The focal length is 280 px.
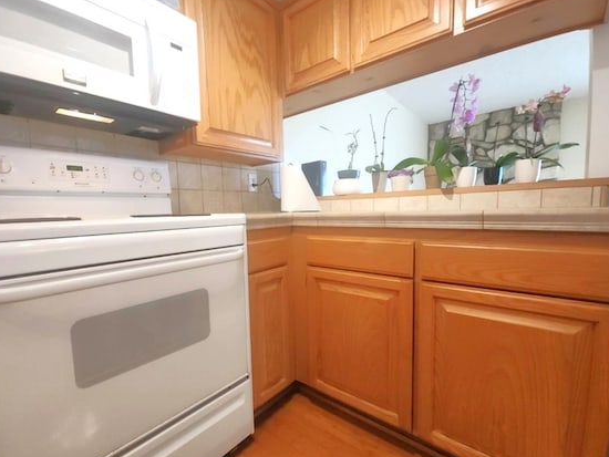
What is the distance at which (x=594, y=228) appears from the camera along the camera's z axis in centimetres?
70

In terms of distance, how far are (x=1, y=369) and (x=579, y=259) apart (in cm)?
126

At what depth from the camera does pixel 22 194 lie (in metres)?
0.82

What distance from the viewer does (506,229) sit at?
802 mm

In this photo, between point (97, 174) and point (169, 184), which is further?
point (169, 184)

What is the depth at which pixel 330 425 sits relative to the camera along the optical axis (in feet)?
3.82

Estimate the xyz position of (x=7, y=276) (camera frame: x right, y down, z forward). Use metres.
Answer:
(-0.56, 0.09, 0.50)

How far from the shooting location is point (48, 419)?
0.55 m

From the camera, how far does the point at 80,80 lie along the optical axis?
0.77 meters

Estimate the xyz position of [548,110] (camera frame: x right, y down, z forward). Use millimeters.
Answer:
(2442, -1185, 3048)

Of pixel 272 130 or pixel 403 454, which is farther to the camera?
pixel 272 130

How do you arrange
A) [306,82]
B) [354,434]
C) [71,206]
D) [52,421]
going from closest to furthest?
[52,421] < [71,206] < [354,434] < [306,82]

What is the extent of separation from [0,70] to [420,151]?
12.4 feet

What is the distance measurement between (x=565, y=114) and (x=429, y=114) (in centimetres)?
125

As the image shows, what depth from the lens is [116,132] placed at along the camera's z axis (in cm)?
109

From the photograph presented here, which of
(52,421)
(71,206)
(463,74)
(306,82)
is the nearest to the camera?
(52,421)

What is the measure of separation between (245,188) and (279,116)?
43 cm

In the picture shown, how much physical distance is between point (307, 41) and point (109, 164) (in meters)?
1.07

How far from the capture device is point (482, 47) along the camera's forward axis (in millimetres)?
1201

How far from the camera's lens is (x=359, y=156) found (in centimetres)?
220

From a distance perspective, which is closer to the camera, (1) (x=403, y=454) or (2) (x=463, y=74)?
(1) (x=403, y=454)

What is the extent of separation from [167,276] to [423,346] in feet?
2.76

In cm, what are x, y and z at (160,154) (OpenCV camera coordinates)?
(-66, -33, 126)
